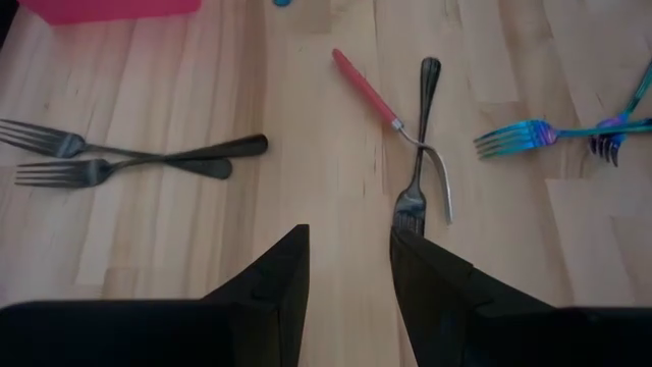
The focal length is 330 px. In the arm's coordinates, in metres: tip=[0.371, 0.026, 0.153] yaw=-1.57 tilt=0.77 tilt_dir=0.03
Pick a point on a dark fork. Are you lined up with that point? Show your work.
Dark fork: pixel (77, 173)
Spot straight below the gripper: (349, 295)
Gap right in the image: about -0.238 m
Gap up in the image: about 0.103 m
Image right, in the arm's axes = (cos(yaw), sin(yaw)) = (cos(-1.57), sin(-1.57)) = (0.001, -1.000)
Image up, in the arm's axes = (-sin(yaw), cos(yaw)) = (1.000, 0.001)
Move = gap right * image right + gap up * image up = -0.238 * (0.001, -1.000) + 0.103 * (1.000, 0.001) = (0.103, 0.238) m
New position = tip + move = (0.371, 0.026) + (0.103, 0.238) = (0.474, 0.264) m
Distance to move = sqrt(0.103^2 + 0.238^2) = 0.259 m
Lined up (within 0.02 m)? 0.259 >= 0.02, so no
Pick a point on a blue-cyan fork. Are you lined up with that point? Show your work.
Blue-cyan fork: pixel (531, 134)
Spot straight below the gripper: (349, 295)
Gap right in the image: about 0.158 m
Gap up in the image: about 0.127 m
Image right, in the arm's axes = (cos(yaw), sin(yaw)) = (cos(-1.57), sin(-1.57)) = (0.001, -1.000)
Image up, in the arm's axes = (-sin(yaw), cos(yaw)) = (1.000, 0.001)
Move = gap right * image right + gap up * image up = 0.158 * (0.001, -1.000) + 0.127 * (1.000, 0.001) = (0.127, -0.158) m
New position = tip + move = (0.371, 0.026) + (0.127, -0.158) = (0.498, -0.132) m
Distance to move = sqrt(0.127^2 + (-0.158)^2) = 0.203 m
Lined up (within 0.02 m)? 0.203 >= 0.02, so no
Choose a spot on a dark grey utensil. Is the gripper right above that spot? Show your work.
Dark grey utensil: pixel (48, 142)
Spot straight below the gripper: (349, 295)
Gap right in the image: about -0.271 m
Gap up in the image: about 0.133 m
Image right, in the arm's axes = (cos(yaw), sin(yaw)) = (cos(-1.57), sin(-1.57)) = (0.001, -1.000)
Image up, in the arm's axes = (-sin(yaw), cos(yaw)) = (1.000, 0.001)
Move = gap right * image right + gap up * image up = -0.271 * (0.001, -1.000) + 0.133 * (1.000, 0.001) = (0.133, 0.271) m
New position = tip + move = (0.371, 0.026) + (0.133, 0.271) = (0.504, 0.297) m
Distance to move = sqrt(0.133^2 + 0.271^2) = 0.302 m
Lined up (within 0.02 m)? 0.302 >= 0.02, so no
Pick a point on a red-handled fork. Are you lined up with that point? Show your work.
Red-handled fork: pixel (349, 71)
Spot straight below the gripper: (349, 295)
Gap right in the image: about 0.006 m
Gap up in the image: about 0.201 m
Image right, in the arm's axes = (cos(yaw), sin(yaw)) = (cos(-1.57), sin(-1.57)) = (0.001, -1.000)
Image up, in the arm's axes = (-sin(yaw), cos(yaw)) = (1.000, 0.001)
Move = gap right * image right + gap up * image up = 0.006 * (0.001, -1.000) + 0.201 * (1.000, 0.001) = (0.201, -0.006) m
New position = tip + move = (0.371, 0.026) + (0.201, -0.006) = (0.572, 0.020) m
Distance to move = sqrt(0.201^2 + (-0.006)^2) = 0.201 m
Lined up (within 0.02 m)? 0.201 >= 0.02, so no
